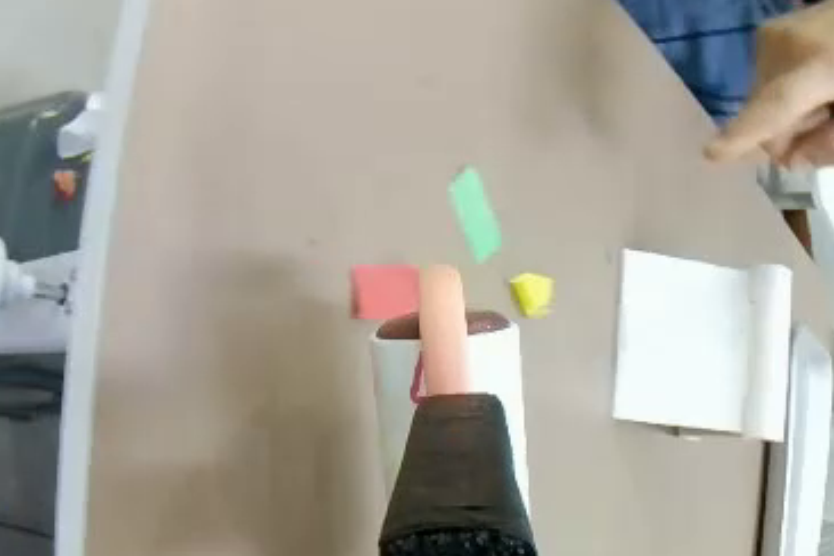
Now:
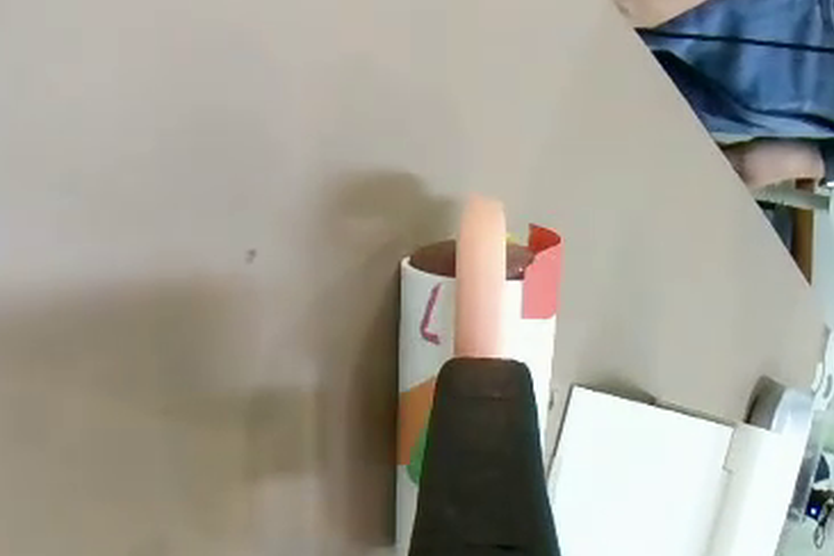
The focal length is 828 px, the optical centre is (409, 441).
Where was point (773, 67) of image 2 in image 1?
[732, 57]
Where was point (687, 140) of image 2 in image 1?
[671, 89]
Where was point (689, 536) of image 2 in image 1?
[733, 356]
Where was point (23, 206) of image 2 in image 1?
[321, 26]
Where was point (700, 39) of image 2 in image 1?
[670, 41]
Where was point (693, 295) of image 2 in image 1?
[701, 216]
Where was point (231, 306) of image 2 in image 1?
[419, 114]
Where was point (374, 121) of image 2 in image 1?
[477, 28]
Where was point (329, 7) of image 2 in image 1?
out of view
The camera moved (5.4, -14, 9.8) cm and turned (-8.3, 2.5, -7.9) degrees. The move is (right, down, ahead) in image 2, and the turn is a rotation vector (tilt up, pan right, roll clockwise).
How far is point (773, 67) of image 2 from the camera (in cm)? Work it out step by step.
In image 1: (732, 57)
Lens distortion: too large to triangulate
Depth by eye ≈ 58.3 cm
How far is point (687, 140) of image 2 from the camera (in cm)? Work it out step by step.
In image 1: (671, 89)
Lens distortion: too large to triangulate
Depth by eye ≈ 41.5 cm
